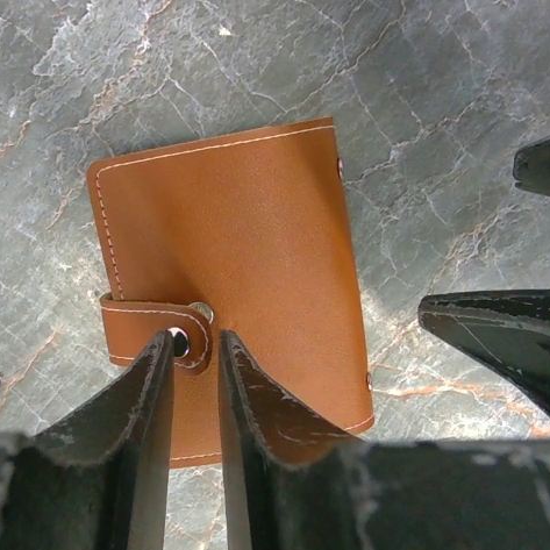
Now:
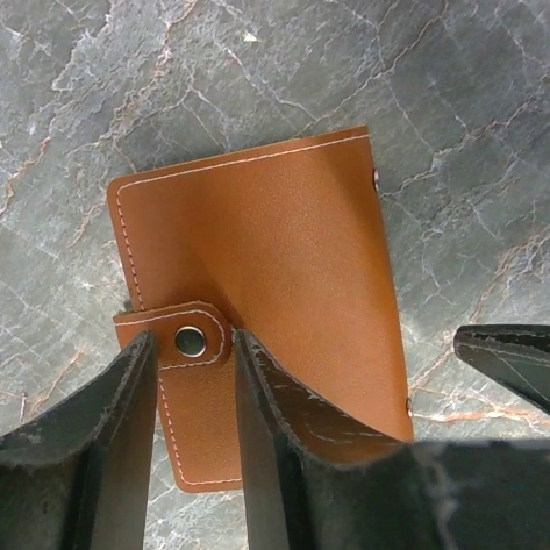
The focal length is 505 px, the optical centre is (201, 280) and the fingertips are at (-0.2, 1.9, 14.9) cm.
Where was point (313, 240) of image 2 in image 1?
[282, 222]
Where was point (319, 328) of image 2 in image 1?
[287, 306]
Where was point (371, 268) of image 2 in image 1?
[335, 248]
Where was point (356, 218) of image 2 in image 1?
[322, 201]
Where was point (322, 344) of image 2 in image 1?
[290, 322]
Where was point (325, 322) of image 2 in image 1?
[292, 300]
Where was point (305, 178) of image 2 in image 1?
[276, 164]
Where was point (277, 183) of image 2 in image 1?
[250, 168]
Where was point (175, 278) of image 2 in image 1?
[151, 259]
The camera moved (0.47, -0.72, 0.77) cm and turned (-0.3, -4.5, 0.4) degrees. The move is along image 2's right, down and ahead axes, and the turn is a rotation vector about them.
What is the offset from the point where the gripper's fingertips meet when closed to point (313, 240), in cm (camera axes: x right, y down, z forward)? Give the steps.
In image 1: (282, 222)
Lens distortion: small
Corrected for the turn = (282, 222) rotated by (0.3, 4.5, -0.4) degrees = (323, 218)
Parallax in y = 218 - 240 = -22 px
Pixels from centre = 218 - 280 = -62 px
Depth = (focal length * move down - pixels from centre * move ahead) / parallax = (505 * (-0.72) - (-62) * 0.77) / (-22) = (-363.6 - (-47.74)) / (-22) = -315.86 / (-22) = 14.4 cm
Right of the camera = (x - centre x) * depth / focal length = (313 - 201) * 14.4 / 505 = 3.2 cm
Down from the camera = (y - centre y) * depth / focal length = (240 - 280) * 14.4 / 505 = -1.1 cm
Offset = (right, down, depth) - fingertips = (3.2, -1.1, 14.4) - (-0.2, 1.9, 14.9) = (3.4, -3.0, -0.5) cm
Would the fingertips close on that exact spot? no
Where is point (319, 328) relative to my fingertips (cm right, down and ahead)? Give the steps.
In image 1: (287, 306)
Lens distortion: small
Corrected for the turn = (287, 306) rotated by (0.3, 4.5, -0.4) degrees = (329, 303)
Parallax in y = 303 - 328 = -25 px
Pixels from centre = 303 - 280 = 23 px
Depth = (focal length * move down - pixels from centre * move ahead) / parallax = (505 * (-0.72) - 23 * 0.77) / (-25) = (-363.6 - 17.71) / (-25) = -381.31 / (-25) = 15.3 cm
Right of the camera = (x - centre x) * depth / focal length = (319 - 201) * 15.3 / 505 = 3.6 cm
Down from the camera = (y - centre y) * depth / focal length = (328 - 280) * 15.3 / 505 = 1.5 cm
Offset = (right, down, depth) - fingertips = (3.6, 1.5, 15.3) - (-0.2, 1.9, 14.9) = (3.8, -0.4, 0.4) cm
Would the fingertips close on that exact spot? maybe
